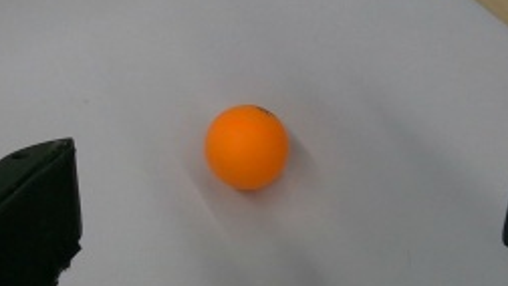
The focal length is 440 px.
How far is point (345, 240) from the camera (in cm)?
20.8
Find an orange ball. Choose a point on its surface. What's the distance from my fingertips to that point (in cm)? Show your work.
Where the fingertips would meet: at (281, 146), depth ≈ 11.2 cm
Orange ball: at (246, 135), depth ≈ 19.2 cm
Ahead = object depth - fingertip depth = 19.2 - 11.2 = 8.0 cm
Right of the fingertips ≈ -0.9 cm
Down from the fingertips ≈ 0.0 cm
Distance = √(ahead² + right² + down²) = √(8.0² + (-0.9)² + 0.0²) = 8.1 cm
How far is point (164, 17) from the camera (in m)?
0.27
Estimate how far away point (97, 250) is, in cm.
20.3
